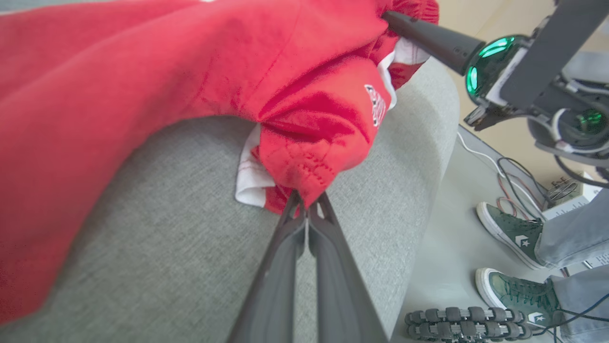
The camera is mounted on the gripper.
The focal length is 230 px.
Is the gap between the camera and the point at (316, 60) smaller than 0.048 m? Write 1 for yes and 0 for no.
0
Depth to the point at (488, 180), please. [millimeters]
The depth is 930 mm.
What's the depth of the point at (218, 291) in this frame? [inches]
About 3.7 in.
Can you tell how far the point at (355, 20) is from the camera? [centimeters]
I'd say 15.2 cm.
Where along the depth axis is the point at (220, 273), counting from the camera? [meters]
Its depth is about 0.098 m.
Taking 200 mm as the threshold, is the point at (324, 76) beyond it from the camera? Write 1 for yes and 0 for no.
0
